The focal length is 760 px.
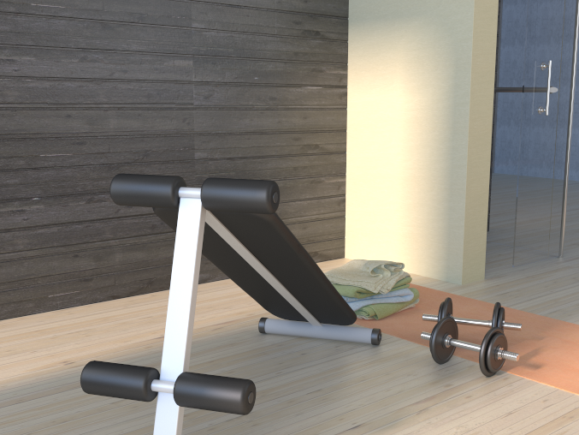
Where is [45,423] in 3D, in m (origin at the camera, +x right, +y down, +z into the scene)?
(-0.71, 0.60, 2.25)

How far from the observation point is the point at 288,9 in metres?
4.06

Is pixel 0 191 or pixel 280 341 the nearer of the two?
pixel 280 341

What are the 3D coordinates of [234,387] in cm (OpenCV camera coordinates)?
(-13, 39, 175)

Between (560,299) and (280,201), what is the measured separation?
5.12ft

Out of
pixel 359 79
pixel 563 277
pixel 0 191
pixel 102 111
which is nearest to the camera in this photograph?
pixel 0 191

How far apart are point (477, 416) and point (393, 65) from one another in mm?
2336

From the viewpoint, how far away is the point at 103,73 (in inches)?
136

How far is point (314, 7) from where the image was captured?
4168 mm

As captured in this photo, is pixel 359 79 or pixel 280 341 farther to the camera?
pixel 359 79

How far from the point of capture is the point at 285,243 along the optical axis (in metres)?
2.11

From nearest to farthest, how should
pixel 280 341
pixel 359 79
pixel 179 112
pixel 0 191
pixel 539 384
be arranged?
pixel 539 384
pixel 280 341
pixel 0 191
pixel 179 112
pixel 359 79

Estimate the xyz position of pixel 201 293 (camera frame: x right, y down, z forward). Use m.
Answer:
(-0.43, 0.37, 3.73)

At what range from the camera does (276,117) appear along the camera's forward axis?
161 inches

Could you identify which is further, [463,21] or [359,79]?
[359,79]

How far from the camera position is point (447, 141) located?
3.87 m

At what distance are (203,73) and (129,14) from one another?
1.50 ft

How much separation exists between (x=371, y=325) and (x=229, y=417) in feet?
3.46

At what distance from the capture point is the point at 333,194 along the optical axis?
14.5 feet

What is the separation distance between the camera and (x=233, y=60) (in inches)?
153

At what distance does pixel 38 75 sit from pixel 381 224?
1.97m

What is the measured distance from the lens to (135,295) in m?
3.69

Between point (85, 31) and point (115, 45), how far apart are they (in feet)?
0.47
